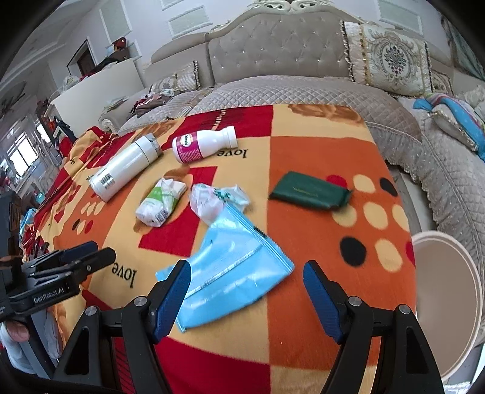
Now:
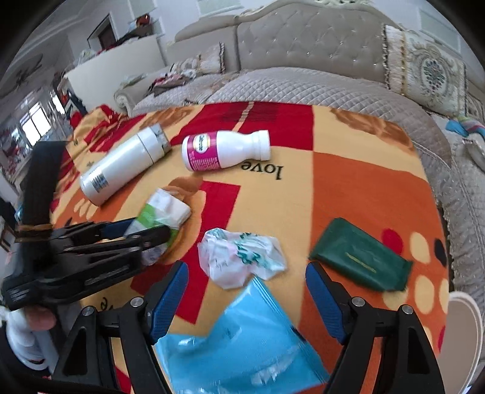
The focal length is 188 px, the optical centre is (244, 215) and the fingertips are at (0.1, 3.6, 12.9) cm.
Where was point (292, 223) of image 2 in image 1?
[255, 180]
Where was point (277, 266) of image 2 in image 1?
[243, 201]
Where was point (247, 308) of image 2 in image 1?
[223, 222]
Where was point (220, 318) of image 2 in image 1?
[206, 236]
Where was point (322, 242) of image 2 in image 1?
[277, 186]
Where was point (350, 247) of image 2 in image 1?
[296, 184]
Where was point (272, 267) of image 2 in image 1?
[240, 202]
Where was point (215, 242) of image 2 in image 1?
[200, 189]
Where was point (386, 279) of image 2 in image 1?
[328, 199]
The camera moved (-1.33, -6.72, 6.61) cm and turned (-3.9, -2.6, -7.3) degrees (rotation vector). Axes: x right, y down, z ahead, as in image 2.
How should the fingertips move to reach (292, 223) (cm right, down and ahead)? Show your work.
Same point in image 1: (255, 180)
Lens distortion: small
Without the rotation = (255, 180) rotated by (3.9, 2.6, 7.3) degrees = (269, 169)
Disparity in y = 169 - 223 = -54 px
Pixels from centre = 169 - 215 = -46 px
Depth = (focal length * move down - pixels from centre * move ahead) / disparity = (188 * (-6.72) - (-46) * 6.61) / (-54) = (-1263.36 - (-304.06)) / (-54) = -959.3 / (-54) = 17.8 cm
Right of the camera = (x - centre x) * depth / focal length = (292 - 244) * 17.8 / 188 = 4.5 cm
Down from the camera = (y - centre y) * depth / focal length = (223 - 215) * 17.8 / 188 = 0.8 cm
From the fingertips = (right, down, depth) - fingertips = (4.5, 0.8, 17.8) - (0.1, 3.6, 12.9) = (4.4, -2.8, 4.9) cm
If I closed now, would that point be between the fingertips? no
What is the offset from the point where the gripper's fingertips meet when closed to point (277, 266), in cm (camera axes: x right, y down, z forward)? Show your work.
Same point in image 1: (243, 201)
Lens distortion: small
Without the rotation = (243, 201) rotated by (3.9, 2.6, 7.3) degrees = (254, 189)
Disparity in y = 189 - 266 = -77 px
Pixels from centre = 189 - 215 = -26 px
Depth = (focal length * move down - pixels from centre * move ahead) / disparity = (188 * (-6.72) - (-26) * 6.61) / (-77) = (-1263.36 - (-171.86)) / (-77) = -1091.5 / (-77) = 14.2 cm
Right of the camera ≈ 2.6 cm
Down from the camera ≈ 4.0 cm
From the fingertips = (right, down, depth) - fingertips = (2.6, 4.0, 14.2) - (0.1, 3.6, 12.9) = (2.5, 0.4, 1.3) cm
If I closed now, would that point be between the fingertips? maybe
